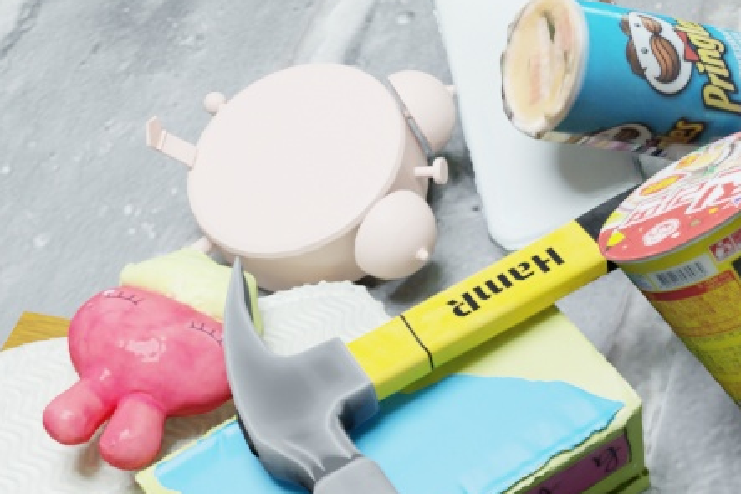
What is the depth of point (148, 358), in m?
0.74
